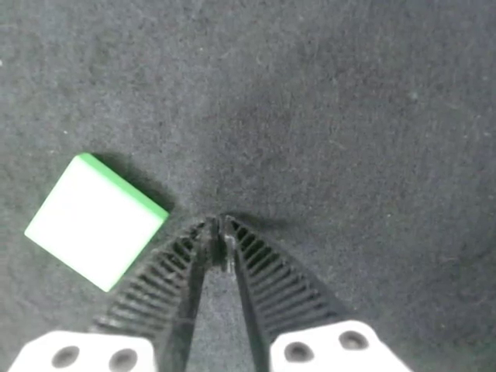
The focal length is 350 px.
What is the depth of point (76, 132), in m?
0.12
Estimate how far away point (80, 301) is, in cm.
13.5
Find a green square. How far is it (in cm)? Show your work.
Pixel: (95, 221)
Edges: (52, 190), (138, 254)
Size in the image = sqrt((138 - 52)**2 + (254 - 190)**2) = 107 px
Physical size ~ 3.5 cm
Distance = focal length * physical size / size in the image = 350 * 3.5 / 107 = 11.4 cm
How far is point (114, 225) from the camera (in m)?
0.12
